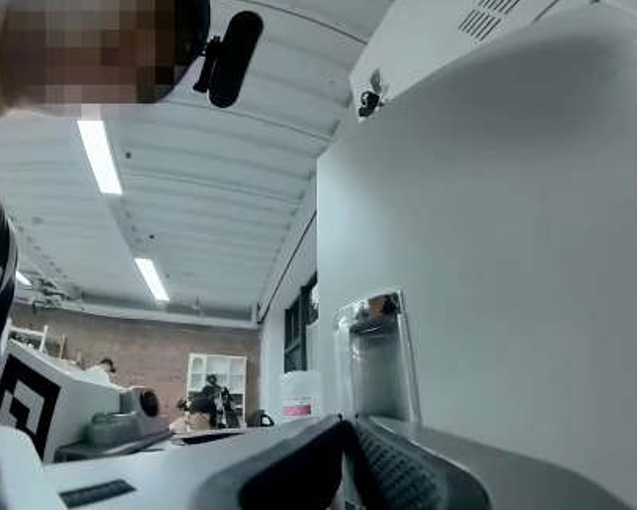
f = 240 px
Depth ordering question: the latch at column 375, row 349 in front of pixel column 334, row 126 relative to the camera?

Yes

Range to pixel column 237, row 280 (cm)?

About 357.7 centimeters

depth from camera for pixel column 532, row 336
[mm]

About 60 millimeters

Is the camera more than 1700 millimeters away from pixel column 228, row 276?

Yes

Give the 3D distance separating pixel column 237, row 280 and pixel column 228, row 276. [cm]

About 15.1 centimeters

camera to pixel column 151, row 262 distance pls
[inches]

About 96.4 inches

